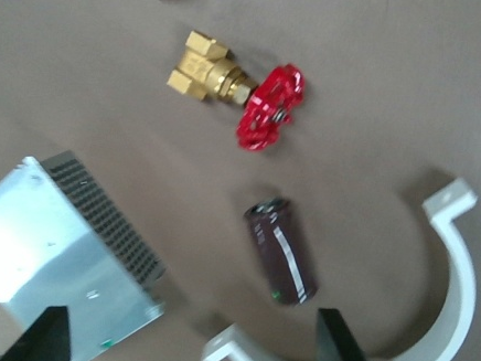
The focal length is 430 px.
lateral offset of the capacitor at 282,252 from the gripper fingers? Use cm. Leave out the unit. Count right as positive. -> +4.9
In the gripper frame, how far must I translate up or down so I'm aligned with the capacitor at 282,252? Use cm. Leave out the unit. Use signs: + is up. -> +0.3
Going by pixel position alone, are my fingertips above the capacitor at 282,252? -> no
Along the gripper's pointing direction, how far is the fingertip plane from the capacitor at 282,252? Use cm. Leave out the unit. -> 9.9
